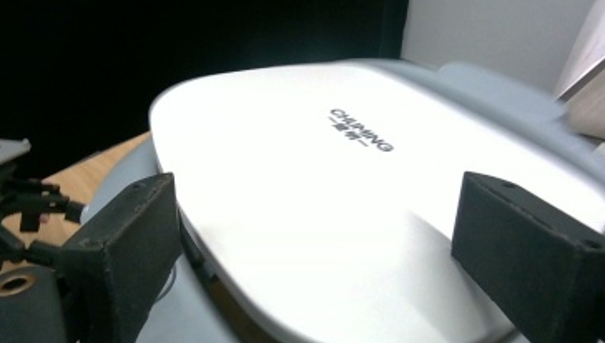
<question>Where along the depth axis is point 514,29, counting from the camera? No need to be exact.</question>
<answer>About 153 centimeters</answer>
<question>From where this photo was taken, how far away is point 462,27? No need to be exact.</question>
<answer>About 165 centimeters</answer>
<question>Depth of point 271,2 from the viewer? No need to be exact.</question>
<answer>About 134 centimeters</answer>
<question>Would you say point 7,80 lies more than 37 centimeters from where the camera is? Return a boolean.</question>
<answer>True</answer>
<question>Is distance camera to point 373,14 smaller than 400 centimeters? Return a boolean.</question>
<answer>True</answer>
